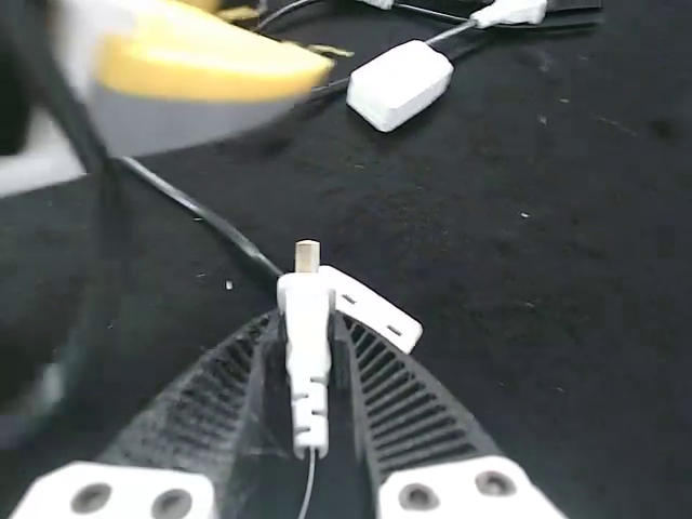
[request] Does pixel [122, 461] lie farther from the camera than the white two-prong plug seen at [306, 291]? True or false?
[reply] False.
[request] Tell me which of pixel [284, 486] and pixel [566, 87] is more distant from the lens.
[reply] pixel [566, 87]
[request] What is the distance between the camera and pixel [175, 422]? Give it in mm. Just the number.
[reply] 88
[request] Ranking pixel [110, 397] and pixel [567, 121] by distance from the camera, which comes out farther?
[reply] pixel [567, 121]
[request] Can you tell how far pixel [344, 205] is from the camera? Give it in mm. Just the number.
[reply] 221
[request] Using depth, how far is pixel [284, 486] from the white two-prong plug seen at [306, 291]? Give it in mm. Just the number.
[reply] 86
